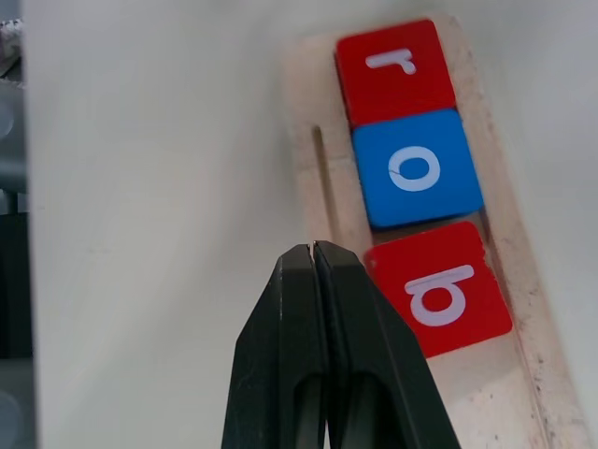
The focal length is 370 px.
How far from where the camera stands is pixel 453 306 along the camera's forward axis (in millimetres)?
95

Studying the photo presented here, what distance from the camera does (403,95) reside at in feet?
0.357

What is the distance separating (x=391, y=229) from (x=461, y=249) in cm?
1.9

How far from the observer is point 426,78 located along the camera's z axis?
0.357ft

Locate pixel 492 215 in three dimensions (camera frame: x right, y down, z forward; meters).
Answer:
(0.058, -0.003, 0.107)

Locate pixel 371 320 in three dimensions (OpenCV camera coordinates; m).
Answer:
(0.014, 0.017, 0.066)

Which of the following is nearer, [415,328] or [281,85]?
[415,328]

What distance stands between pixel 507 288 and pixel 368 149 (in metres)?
0.056

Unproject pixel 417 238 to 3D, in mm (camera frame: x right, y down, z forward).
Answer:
(33, 4, 99)

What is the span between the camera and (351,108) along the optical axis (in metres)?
0.111

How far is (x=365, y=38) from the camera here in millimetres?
113

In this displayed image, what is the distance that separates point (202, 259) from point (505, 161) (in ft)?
0.331

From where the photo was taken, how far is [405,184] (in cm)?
10.5

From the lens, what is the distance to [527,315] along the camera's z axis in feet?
0.336

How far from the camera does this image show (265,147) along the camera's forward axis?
0.128 metres

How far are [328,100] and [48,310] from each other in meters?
0.121

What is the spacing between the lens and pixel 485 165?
10.9cm

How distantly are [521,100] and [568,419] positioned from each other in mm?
94

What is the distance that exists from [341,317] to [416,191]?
54mm
